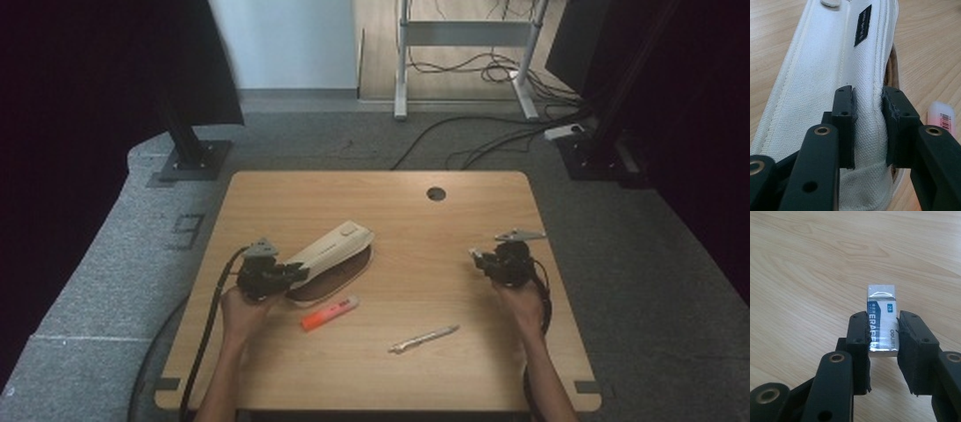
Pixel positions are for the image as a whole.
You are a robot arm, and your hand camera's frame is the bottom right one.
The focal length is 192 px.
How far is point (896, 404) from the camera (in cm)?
12.7
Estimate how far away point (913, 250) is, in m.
0.20
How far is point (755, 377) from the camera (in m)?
0.14
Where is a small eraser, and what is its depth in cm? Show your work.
Position in the image: (882, 305)
Endpoints: (870, 321), (897, 320)
Span in pixels = sqrt((897 - 870)**2 + (321 - 320)**2) = 27 px
Physical span ~ 1.3 cm
Distance = focal length * physical span / span in pixels = 192 * 1.3 / 27 = 9.2 cm
